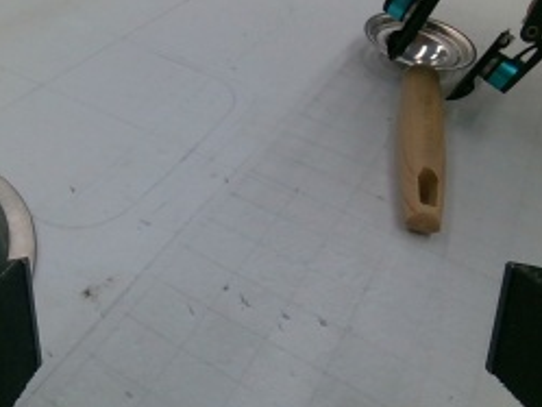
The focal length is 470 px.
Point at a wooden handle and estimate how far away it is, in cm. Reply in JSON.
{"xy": [421, 142], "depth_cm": 23.3}
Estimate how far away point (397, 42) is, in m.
0.29
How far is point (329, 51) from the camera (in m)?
0.33
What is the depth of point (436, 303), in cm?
19.0
